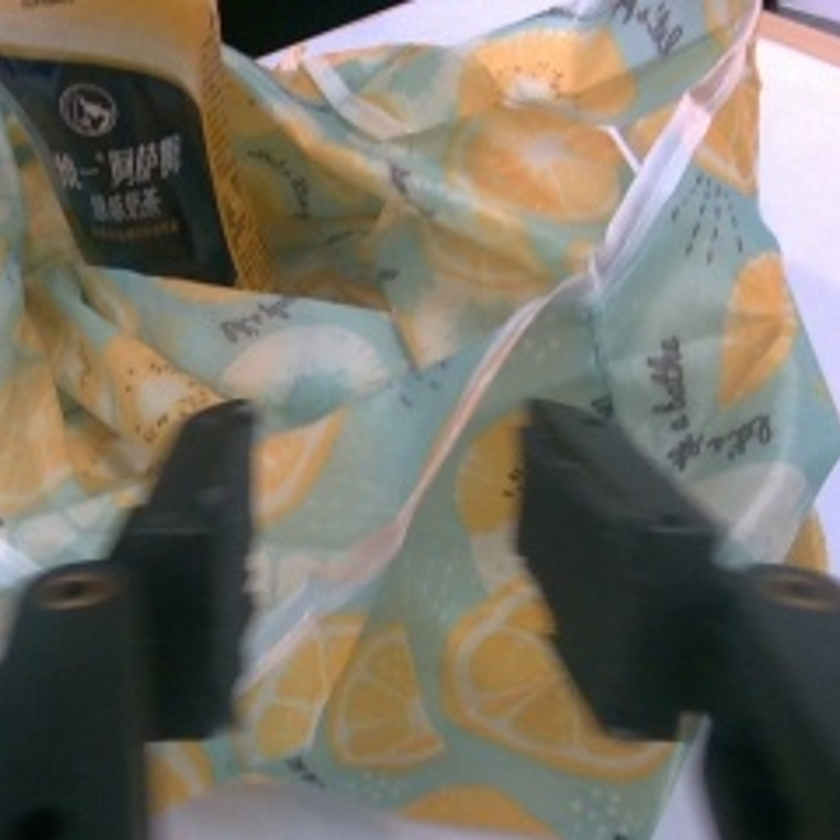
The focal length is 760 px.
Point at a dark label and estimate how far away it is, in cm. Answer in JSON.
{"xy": [110, 117], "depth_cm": 17.7}
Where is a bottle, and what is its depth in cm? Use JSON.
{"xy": [106, 64], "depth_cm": 16.7}
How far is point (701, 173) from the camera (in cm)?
11.6
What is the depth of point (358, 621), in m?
0.14
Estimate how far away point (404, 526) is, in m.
0.12
